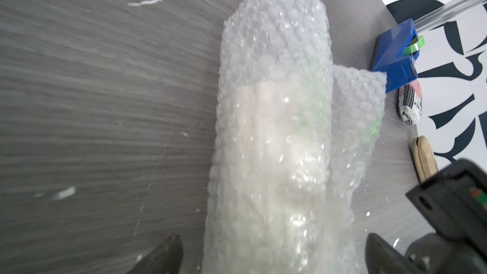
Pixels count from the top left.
Operator: Looking at this frame, how far are the fingertips from the bubble wrap seen at column 277, row 123? I need it in inches. A rough figure will do.
Robot: 2 inches.
